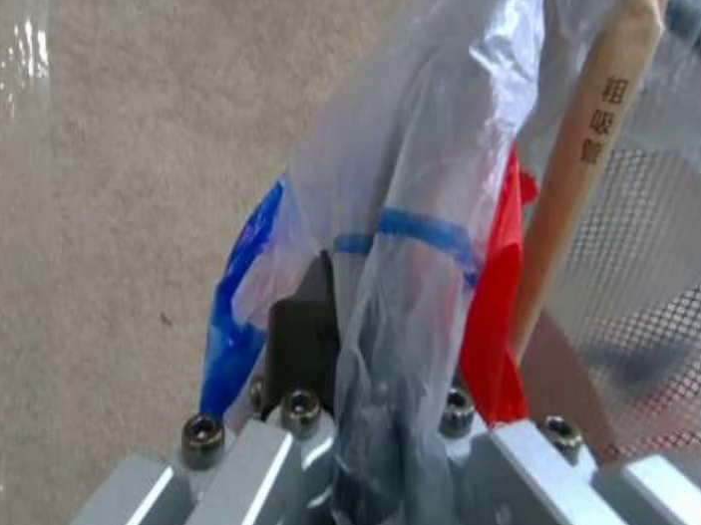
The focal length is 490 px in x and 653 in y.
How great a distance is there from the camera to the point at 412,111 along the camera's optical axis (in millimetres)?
103

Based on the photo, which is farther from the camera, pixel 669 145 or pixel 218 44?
pixel 218 44

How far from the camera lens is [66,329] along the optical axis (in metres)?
0.40

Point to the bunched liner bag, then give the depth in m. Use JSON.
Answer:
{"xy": [410, 234], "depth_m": 0.095}

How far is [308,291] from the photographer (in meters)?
0.12

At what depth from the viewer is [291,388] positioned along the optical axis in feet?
0.34

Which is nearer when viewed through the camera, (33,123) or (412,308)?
(412,308)

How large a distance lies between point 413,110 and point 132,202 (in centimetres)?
42.8

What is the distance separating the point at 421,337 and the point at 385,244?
15 millimetres

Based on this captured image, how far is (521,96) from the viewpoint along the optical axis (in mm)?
98

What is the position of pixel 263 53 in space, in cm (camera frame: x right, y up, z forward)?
(-10.9, 19.5, 61.0)

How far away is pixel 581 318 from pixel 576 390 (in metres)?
0.03

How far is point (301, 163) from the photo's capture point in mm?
130

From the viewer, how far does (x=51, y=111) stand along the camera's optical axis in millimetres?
445

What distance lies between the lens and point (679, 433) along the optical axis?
0.21m

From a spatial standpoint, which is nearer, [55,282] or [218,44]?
[55,282]

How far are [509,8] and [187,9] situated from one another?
1.790ft

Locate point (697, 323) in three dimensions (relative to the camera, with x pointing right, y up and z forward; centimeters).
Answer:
(12.9, -1.7, 19.5)
